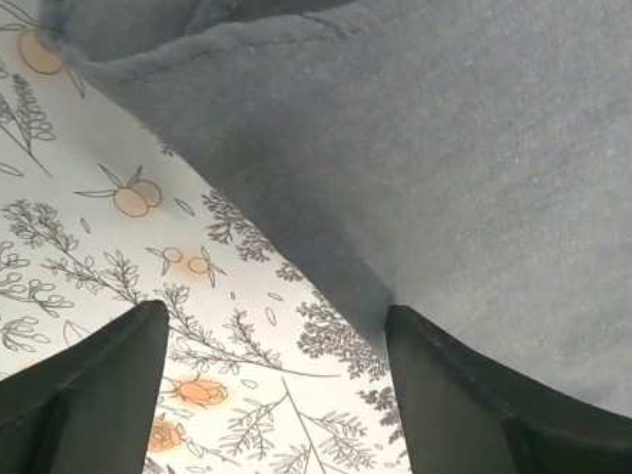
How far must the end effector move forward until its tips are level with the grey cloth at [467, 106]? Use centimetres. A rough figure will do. Around 3 cm forward.
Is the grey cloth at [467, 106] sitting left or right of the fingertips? Easy: right.
